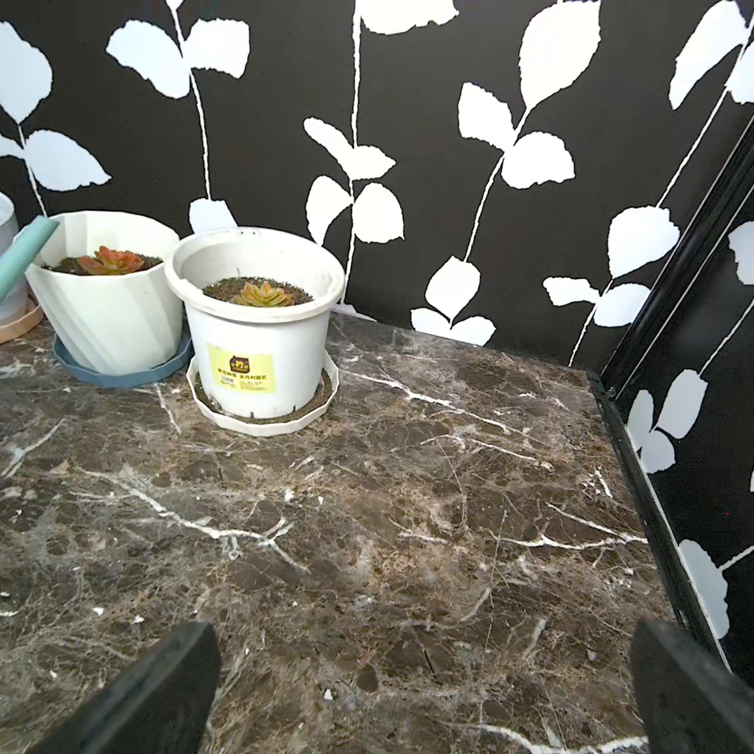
Approach-axis distance from fingertips to the round white pot at <256, 346>, please.
Answer: About 12.5 inches.
On which side, left or right, of the fingers is the round white pot at <256, 346>?
Answer: It's left for the round white pot at <256, 346>.
